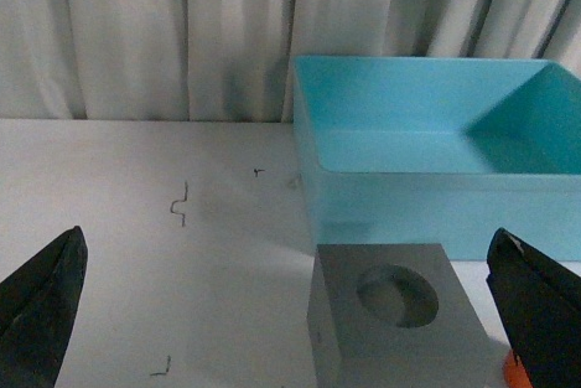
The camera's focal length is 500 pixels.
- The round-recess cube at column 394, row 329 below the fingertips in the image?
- Yes.
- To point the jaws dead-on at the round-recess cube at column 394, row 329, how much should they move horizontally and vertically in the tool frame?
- Needs 3.4 inches right and 6.9 inches down to point at the round-recess cube at column 394, row 329.
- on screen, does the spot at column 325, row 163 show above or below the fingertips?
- In the image, the spot at column 325, row 163 is above the fingertips.
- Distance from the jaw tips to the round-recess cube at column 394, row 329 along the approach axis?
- The round-recess cube at column 394, row 329 is 4.5 inches ahead.
